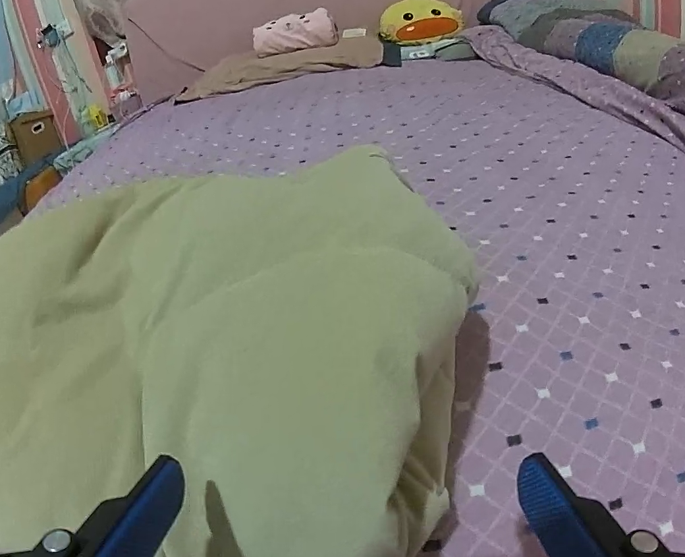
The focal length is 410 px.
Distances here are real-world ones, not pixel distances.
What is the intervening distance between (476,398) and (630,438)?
0.098 m

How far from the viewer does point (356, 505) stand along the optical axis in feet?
0.386

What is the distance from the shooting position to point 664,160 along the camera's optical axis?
439 mm

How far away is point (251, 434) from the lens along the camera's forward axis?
0.134m

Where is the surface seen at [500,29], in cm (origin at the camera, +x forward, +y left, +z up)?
(110.0, -50.6, 84.5)

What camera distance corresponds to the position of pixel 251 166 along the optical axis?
0.563 metres

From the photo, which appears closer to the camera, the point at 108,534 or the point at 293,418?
the point at 108,534

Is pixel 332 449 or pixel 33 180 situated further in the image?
pixel 33 180

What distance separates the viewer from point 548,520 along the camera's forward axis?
0.082 metres

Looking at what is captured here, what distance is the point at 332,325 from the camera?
6.10 inches

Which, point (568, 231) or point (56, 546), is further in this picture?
point (568, 231)

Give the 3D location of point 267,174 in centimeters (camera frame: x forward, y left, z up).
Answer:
(52.3, 9.8, 13.9)

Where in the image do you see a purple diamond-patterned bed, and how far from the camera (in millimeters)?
(643, 272), 278 millimeters

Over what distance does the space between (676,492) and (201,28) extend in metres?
1.807

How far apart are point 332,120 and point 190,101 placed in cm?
78.3

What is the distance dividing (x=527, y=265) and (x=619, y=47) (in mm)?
733

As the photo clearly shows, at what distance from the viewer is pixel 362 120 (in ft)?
2.149

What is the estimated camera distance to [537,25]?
947 mm
